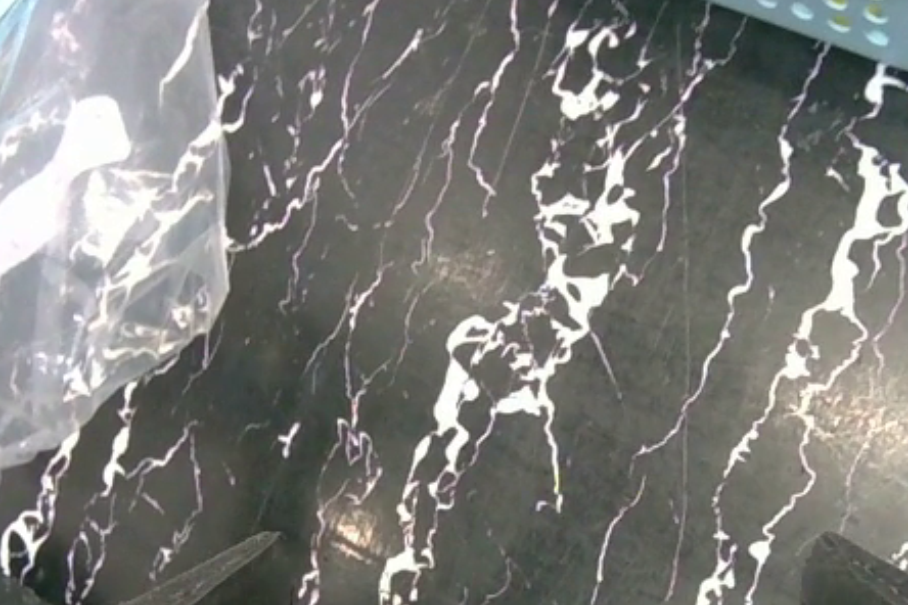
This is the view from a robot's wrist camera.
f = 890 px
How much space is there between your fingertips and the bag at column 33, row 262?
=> About 446 mm.
